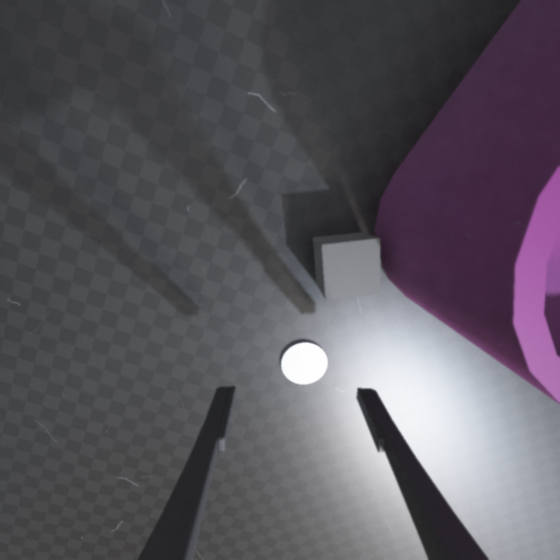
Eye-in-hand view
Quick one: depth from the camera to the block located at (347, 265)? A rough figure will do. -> 12 cm.
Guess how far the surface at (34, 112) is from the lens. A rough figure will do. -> 13 cm.
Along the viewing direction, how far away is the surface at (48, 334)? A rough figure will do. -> 15 cm.
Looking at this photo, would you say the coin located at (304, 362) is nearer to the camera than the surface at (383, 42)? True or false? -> False.
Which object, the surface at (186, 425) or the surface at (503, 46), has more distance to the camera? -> The surface at (186, 425).
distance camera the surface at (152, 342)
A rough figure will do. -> 16 cm.
